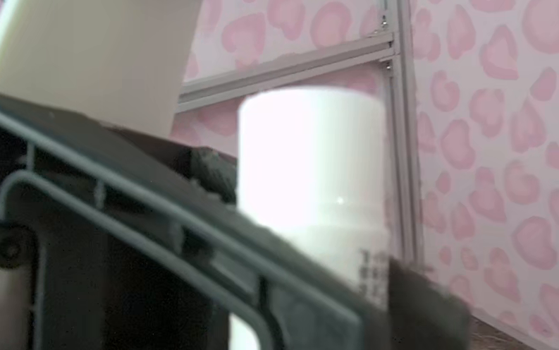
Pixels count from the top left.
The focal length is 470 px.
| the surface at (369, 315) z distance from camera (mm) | 52 |
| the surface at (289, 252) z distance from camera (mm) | 62 |
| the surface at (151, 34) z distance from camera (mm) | 132 |
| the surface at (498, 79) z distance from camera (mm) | 646 |
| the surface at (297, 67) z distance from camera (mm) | 701 |
